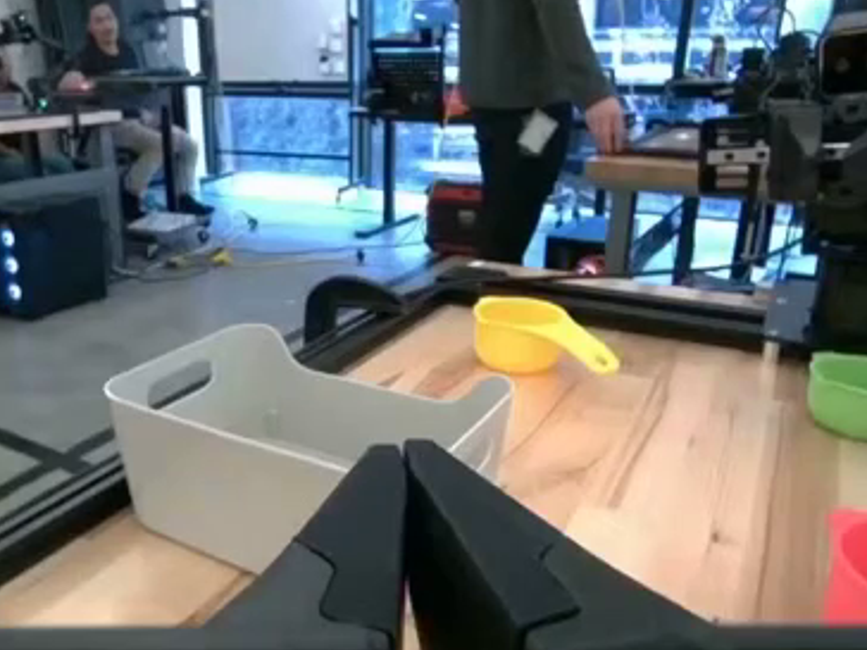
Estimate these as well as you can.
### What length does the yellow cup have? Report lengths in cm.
9.3 centimetres.

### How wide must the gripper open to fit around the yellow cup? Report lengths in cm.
5.8 centimetres.

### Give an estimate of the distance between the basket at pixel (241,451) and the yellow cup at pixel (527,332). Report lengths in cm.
33.6 centimetres.

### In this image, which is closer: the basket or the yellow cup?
The basket.

